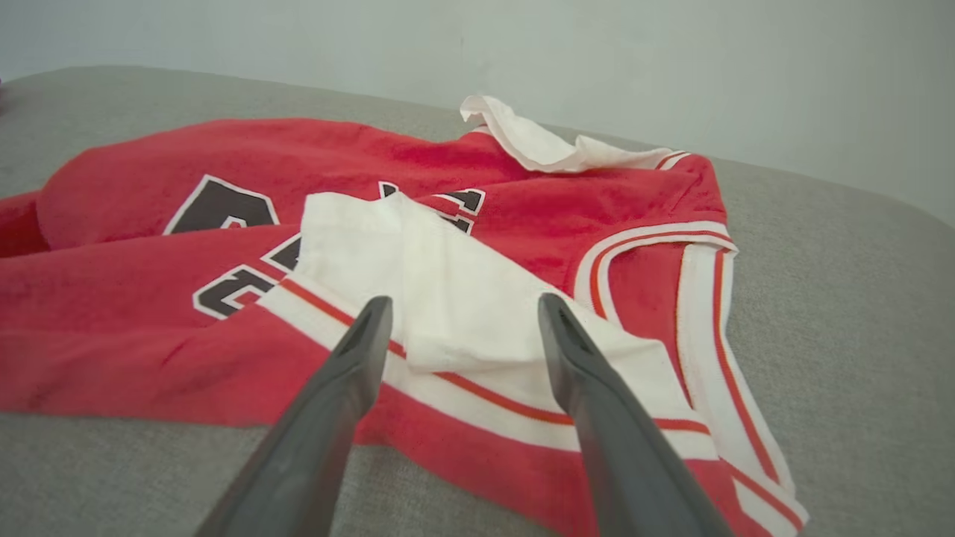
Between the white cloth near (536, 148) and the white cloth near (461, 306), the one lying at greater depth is the white cloth near (536, 148).
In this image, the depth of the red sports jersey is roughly 13.8cm.
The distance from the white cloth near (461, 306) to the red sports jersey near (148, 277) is 12.3cm.
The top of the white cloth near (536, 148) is 4.5cm above the tabletop.
